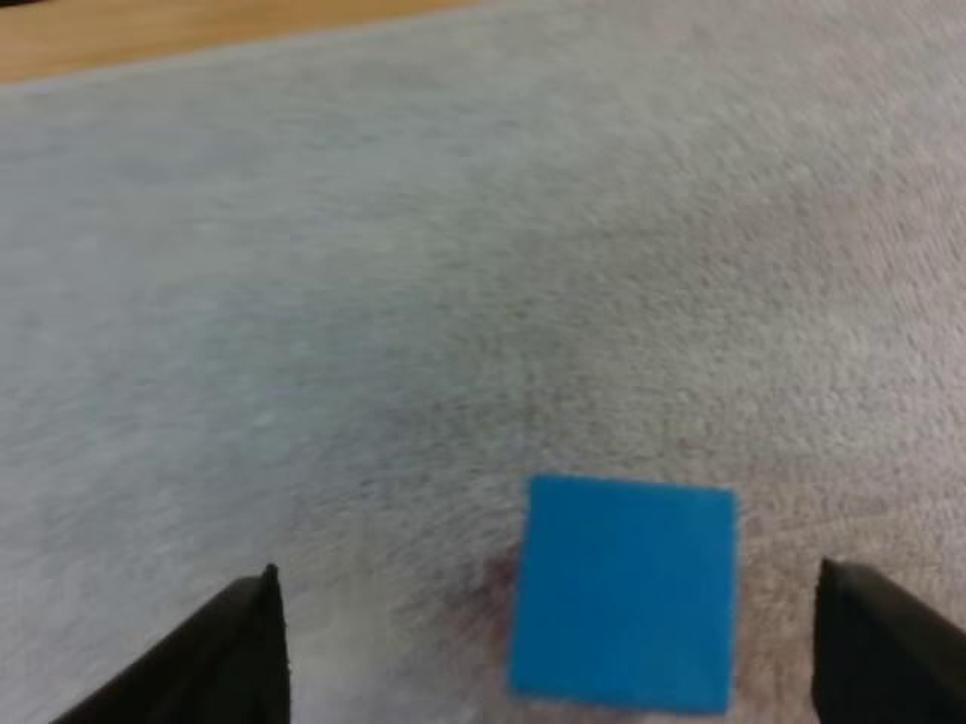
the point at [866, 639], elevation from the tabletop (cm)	15
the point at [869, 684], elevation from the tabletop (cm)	14
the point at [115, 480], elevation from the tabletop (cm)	0
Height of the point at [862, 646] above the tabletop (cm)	15
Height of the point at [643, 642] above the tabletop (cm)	8
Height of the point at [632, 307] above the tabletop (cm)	0
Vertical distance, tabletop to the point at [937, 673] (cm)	16
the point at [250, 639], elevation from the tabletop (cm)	15
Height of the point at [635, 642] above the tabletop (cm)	8
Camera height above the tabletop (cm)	24
